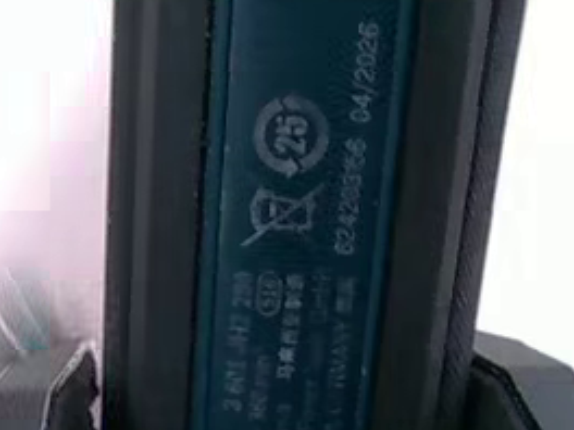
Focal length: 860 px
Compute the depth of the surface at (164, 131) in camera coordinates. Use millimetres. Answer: Estimated at 67 mm.
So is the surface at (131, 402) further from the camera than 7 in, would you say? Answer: nope
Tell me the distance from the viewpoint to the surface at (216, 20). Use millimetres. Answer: Around 65 mm.
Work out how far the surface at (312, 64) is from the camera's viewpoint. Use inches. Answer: It's roughly 2.5 in from the lens.
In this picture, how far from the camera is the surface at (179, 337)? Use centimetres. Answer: Depth: 6.8 cm.
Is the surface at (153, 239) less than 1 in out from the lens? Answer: nope
